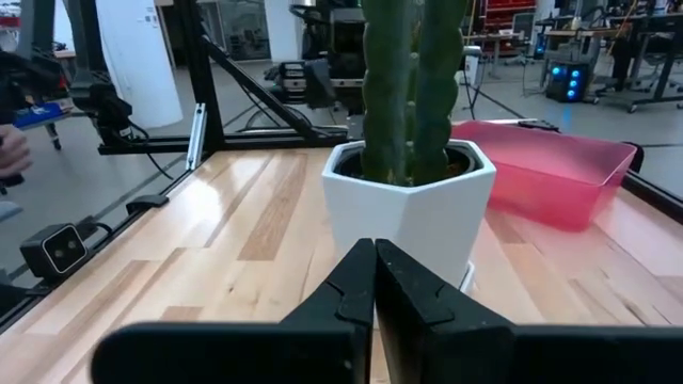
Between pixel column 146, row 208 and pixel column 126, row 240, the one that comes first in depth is pixel column 126, row 240.
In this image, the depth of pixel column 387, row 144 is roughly 26.8 centimetres.
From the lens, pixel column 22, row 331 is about 32.4 centimetres away.
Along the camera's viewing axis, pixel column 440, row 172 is 27.7 centimetres out.
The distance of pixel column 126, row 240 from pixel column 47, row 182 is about 364.8 centimetres.
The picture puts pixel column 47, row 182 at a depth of 317.8 centimetres.
